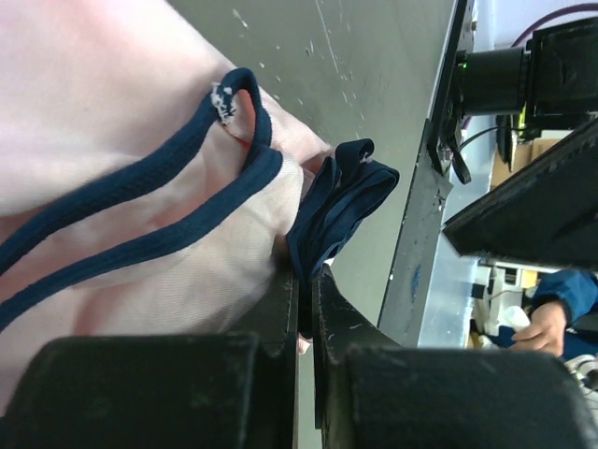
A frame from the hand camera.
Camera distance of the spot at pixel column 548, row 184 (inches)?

Around 4.9 inches.

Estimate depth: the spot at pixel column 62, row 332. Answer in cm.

Around 7.8 centimetres.

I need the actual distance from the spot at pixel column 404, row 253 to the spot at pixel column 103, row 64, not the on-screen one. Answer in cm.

Around 26.9 centimetres.

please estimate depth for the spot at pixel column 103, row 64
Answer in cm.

Around 7.6 centimetres.

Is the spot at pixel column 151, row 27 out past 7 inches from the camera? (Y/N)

N.

